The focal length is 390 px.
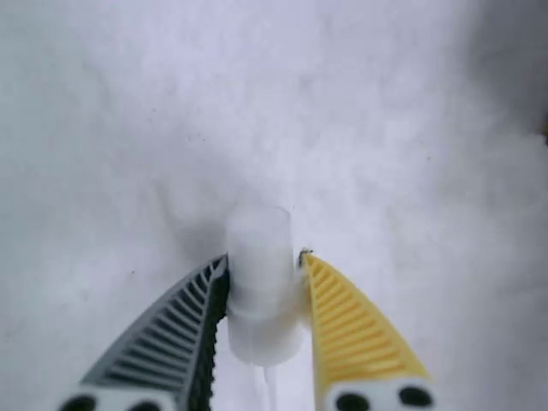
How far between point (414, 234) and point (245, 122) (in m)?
0.079

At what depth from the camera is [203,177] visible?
0.498 feet

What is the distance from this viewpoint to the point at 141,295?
0.160 meters

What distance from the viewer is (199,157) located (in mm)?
151

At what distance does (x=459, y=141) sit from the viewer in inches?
5.78

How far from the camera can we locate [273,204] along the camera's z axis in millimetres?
152

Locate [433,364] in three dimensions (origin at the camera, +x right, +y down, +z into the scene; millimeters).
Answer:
(65, 65, 159)

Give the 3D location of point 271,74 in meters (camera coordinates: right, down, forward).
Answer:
(-0.001, -0.050, 0.146)

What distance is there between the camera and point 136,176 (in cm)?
15.3

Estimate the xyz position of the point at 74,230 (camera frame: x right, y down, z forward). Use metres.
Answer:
(-0.082, 0.010, 0.157)

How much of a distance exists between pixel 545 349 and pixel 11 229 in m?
0.223

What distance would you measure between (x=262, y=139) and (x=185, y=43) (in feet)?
0.149

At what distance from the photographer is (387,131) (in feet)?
0.482

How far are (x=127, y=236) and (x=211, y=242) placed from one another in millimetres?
34

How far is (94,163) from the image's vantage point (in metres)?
0.153

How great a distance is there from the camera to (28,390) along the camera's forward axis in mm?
168

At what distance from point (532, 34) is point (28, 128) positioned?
0.636 ft

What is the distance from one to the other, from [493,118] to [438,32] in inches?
1.50
